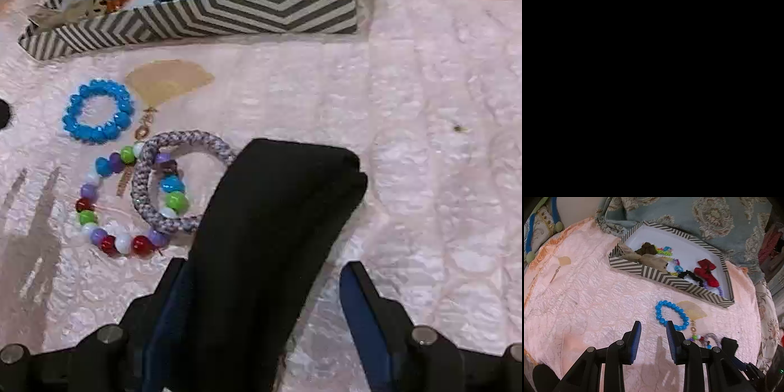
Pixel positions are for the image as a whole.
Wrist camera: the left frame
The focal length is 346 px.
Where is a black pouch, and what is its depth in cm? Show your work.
Position in the image: (273, 261)
Edge pixels: (191, 249), (306, 300)
Span in pixels = √((306 − 191)² + (300 − 249)²) = 126 px
Physical span ≈ 4.3 cm
Distance = focal length × physical span ÷ span in pixels = 346 × 4.3 ÷ 126 = 11.8 cm
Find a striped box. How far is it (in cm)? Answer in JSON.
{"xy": [222, 16], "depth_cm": 20.2}
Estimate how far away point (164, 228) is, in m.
0.15
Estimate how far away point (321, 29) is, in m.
0.19
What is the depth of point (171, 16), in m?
0.21
